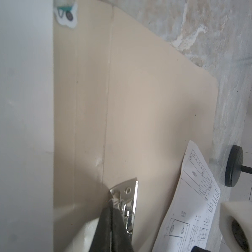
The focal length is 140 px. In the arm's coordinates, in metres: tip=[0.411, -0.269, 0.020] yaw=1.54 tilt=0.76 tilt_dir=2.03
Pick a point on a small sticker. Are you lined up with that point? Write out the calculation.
Small sticker: at (66, 13)
Going straight down, the gripper lands at: (102, 210)
Offset right in the picture ≈ -0.023 m
Offset up in the picture ≈ 0.107 m
Picture right, in the arm's axes = (cos(yaw), sin(yaw)) = (cos(1.54), sin(1.54)) = (0.031, 1.000)
Picture up, in the arm's axes = (-sin(yaw), cos(yaw)) = (-1.000, 0.031)
Move = offset right × picture right + offset up × picture up = -0.023 × (0.031, 1.000) + 0.107 × (-1.000, 0.031) = (-0.108, -0.020) m
Goal = tip + move = (0.411, -0.269) + (-0.108, -0.020) = (0.303, -0.289) m
Length of the move = √((-0.108)² + (-0.020)²) = 0.110 m
Lined up (within 0.02 m)? 0.110 ≥ 0.02, so no
